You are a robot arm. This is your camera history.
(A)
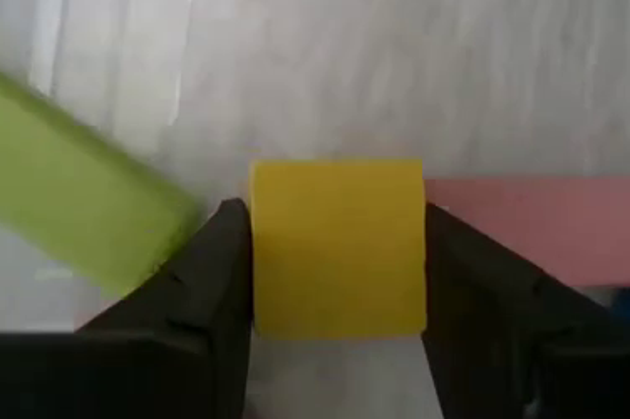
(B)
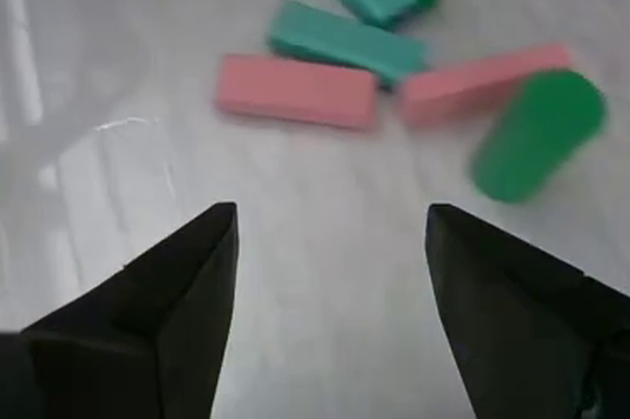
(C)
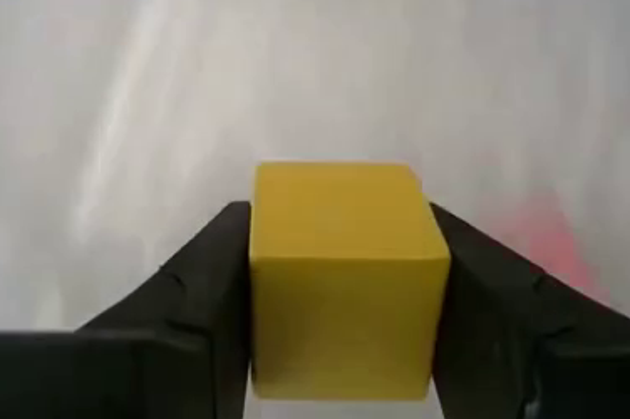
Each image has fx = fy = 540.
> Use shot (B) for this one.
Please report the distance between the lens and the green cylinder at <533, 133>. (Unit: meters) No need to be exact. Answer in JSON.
{"result_m": 0.19}
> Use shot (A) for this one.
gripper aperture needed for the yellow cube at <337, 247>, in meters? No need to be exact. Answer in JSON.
{"result_m": 0.03}
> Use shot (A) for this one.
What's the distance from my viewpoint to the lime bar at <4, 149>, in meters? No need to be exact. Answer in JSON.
{"result_m": 0.11}
